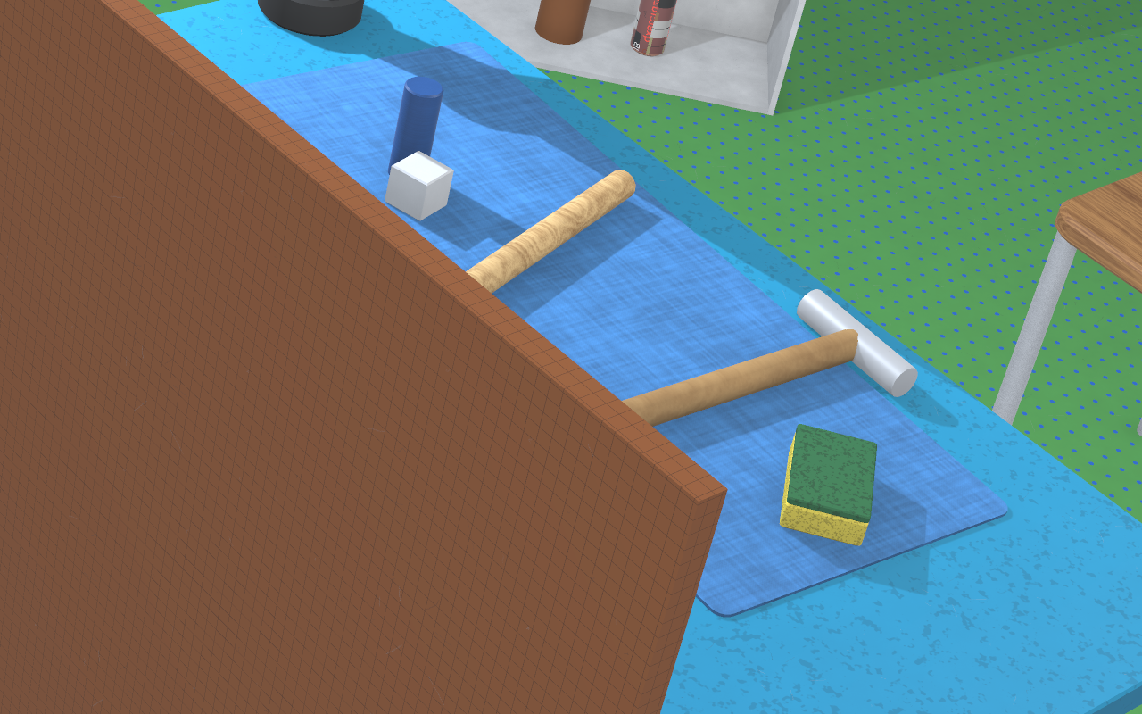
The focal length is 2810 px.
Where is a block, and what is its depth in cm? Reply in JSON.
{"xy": [418, 186], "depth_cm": 218.4}
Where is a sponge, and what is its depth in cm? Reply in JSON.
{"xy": [829, 485], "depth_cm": 198.2}
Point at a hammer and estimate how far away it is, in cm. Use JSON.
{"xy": [785, 366], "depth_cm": 210.6}
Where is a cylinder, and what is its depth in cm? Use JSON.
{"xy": [417, 119], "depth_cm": 220.2}
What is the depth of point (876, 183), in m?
4.094
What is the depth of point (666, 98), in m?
4.169
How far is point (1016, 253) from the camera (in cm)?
401.4
